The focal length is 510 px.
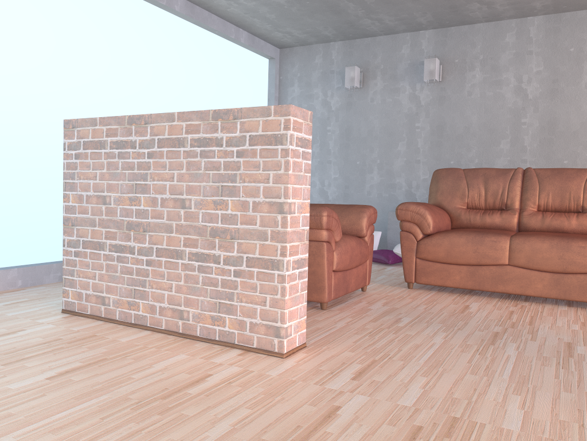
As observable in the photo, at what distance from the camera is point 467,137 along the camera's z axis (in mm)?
5249

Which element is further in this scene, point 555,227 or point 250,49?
point 250,49

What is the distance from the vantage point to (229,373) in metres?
1.94

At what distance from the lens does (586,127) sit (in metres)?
4.74

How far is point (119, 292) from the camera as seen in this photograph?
2.60 m

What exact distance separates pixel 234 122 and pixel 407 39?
393 cm

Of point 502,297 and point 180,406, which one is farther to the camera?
point 502,297

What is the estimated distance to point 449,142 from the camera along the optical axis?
210 inches

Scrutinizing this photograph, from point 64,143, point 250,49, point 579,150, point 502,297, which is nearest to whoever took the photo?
point 64,143

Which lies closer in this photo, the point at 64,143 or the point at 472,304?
the point at 64,143

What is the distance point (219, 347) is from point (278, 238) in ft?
1.88

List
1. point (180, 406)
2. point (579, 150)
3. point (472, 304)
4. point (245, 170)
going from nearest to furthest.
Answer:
point (180, 406), point (245, 170), point (472, 304), point (579, 150)

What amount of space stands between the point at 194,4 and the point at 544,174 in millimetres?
3494

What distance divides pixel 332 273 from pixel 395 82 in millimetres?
3257

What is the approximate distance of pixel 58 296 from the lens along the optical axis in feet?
10.6

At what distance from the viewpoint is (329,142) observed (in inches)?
236

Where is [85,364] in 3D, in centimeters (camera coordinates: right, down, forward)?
(-82, 56, 200)

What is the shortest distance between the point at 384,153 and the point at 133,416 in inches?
181

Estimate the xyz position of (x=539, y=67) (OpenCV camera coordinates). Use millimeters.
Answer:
(2378, -1476, 4910)

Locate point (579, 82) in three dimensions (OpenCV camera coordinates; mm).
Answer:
(2673, -1284, 4756)

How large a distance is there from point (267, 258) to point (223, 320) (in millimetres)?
375

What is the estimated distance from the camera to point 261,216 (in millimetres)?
2170

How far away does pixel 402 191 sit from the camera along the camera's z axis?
559 centimetres
